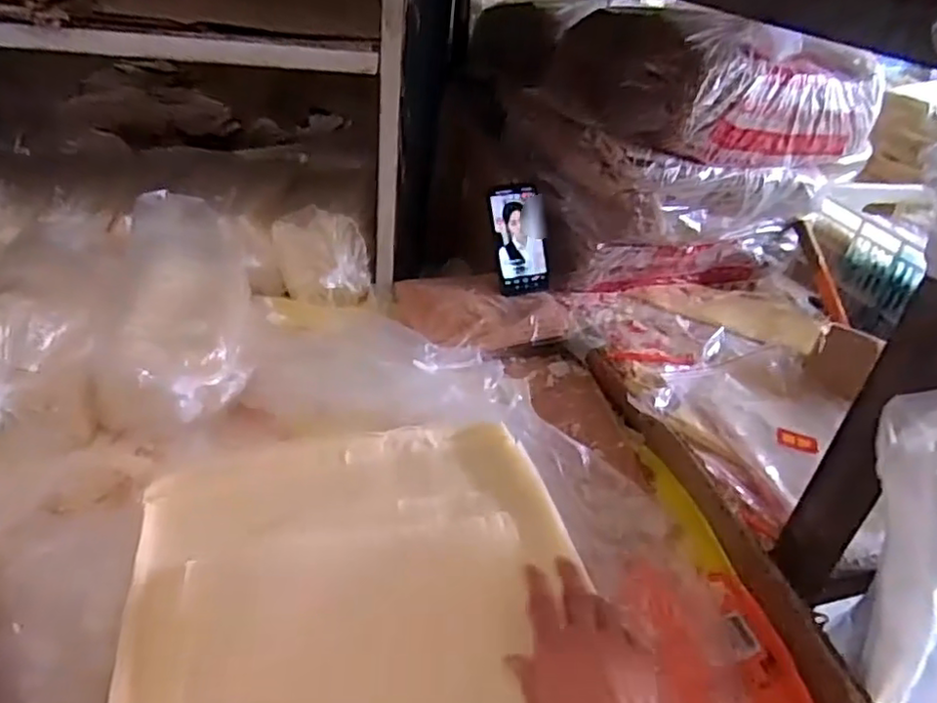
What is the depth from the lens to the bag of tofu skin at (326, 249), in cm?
89.9
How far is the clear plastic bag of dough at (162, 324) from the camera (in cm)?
74.8
